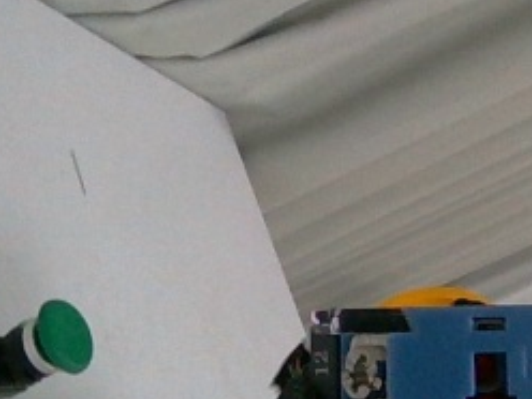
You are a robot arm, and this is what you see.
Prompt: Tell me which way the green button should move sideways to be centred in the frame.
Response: Right

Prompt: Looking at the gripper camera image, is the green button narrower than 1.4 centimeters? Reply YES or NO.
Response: NO

